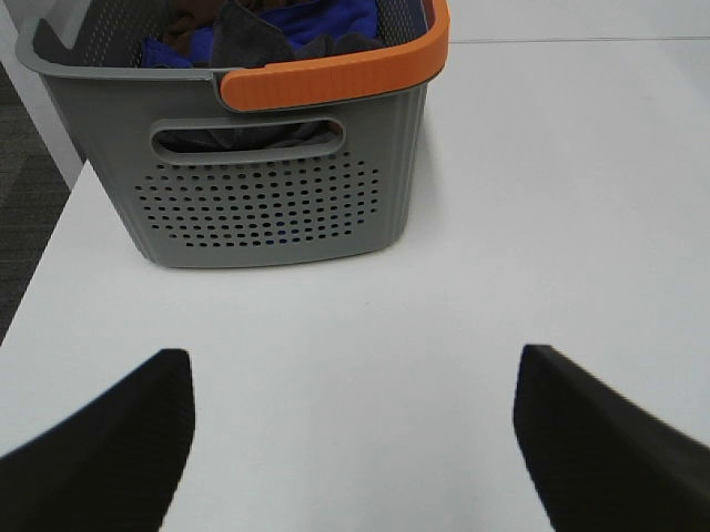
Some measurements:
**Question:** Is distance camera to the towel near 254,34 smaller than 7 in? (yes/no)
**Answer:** no

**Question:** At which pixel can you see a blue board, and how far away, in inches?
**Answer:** I can't see the blue board here.

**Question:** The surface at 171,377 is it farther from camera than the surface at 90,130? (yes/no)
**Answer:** no

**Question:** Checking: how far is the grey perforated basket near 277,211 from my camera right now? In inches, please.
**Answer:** The range from the camera to the grey perforated basket near 277,211 is 15.7 in.

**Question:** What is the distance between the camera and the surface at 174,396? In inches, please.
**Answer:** From the lens, the surface at 174,396 is about 4.2 in away.

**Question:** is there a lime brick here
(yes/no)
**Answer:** no

